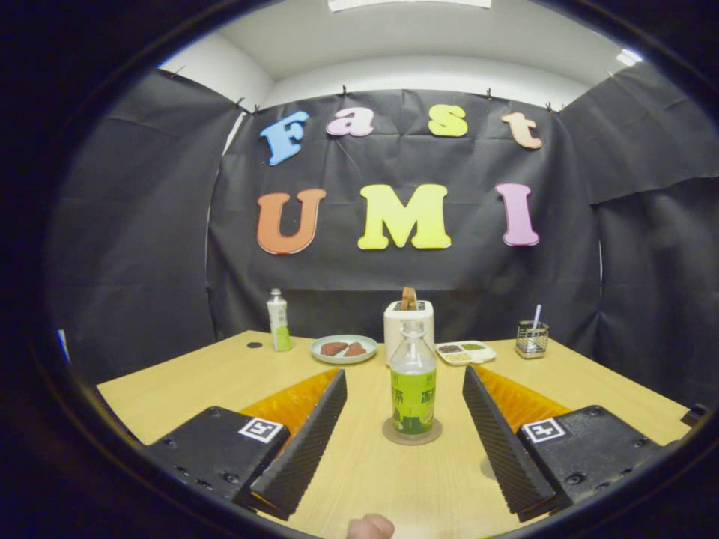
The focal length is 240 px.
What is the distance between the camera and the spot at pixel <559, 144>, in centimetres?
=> The spot at pixel <559, 144> sits about 72 centimetres away.
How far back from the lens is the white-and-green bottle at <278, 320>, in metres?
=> Close to 0.67 metres.
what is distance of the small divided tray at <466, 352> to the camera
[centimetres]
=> It's roughly 59 centimetres from the lens.
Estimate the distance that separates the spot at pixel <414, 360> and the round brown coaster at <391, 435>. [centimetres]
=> Roughly 17 centimetres.
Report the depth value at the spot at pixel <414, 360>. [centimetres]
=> I'd estimate 28 centimetres.
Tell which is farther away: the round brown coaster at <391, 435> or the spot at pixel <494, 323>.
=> The spot at pixel <494, 323> is the farther one.
